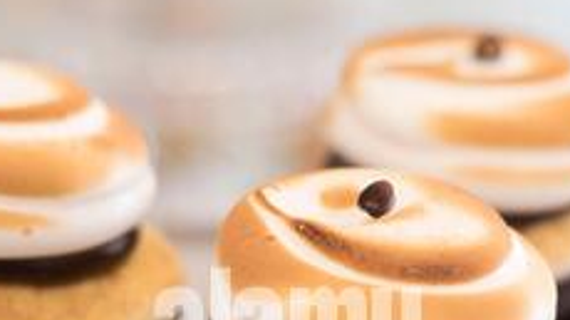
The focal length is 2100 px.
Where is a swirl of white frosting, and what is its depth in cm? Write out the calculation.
Position in the image: (377, 288)
Edge pixels: (216, 269), (553, 311)
Size in pixels = √((553 - 216)² + (311 - 269)²) = 340 px
True size ≈ 5.7 cm
Depth = focal length × true size / size in pixels = 2100 × 5.7 / 340 = 35.2 cm
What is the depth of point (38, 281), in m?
0.398
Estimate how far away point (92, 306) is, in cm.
40.2
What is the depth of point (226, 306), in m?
0.362
